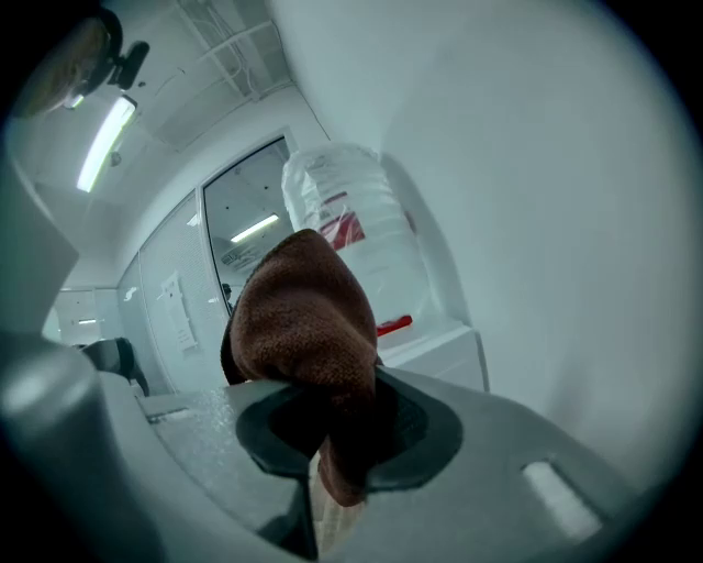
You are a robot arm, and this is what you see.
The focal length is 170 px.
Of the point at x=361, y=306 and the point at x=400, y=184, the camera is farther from the point at x=400, y=184.
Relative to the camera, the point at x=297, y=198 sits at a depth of 12.0 inches.
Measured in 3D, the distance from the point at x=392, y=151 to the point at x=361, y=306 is 12.9 inches.
